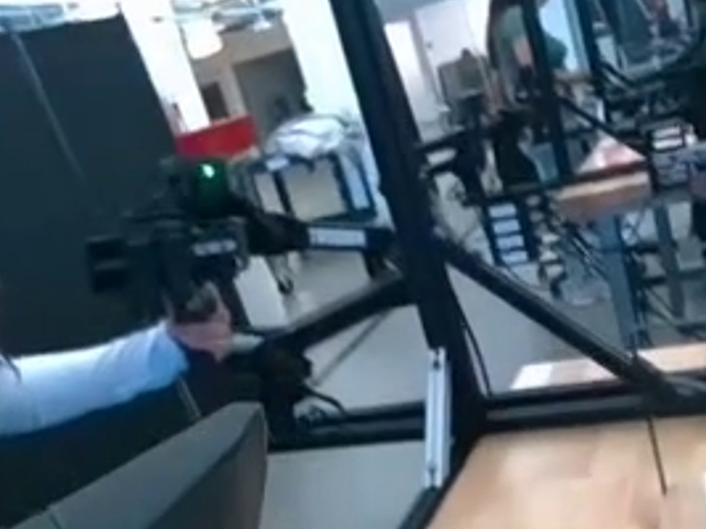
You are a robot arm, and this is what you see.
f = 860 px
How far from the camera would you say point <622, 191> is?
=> about 1.92 m
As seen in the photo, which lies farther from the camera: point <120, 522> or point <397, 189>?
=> point <397, 189>
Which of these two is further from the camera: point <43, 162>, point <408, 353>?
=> point <43, 162>
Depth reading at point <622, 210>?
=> about 1.91 m
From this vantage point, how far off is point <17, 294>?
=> about 2.32 m
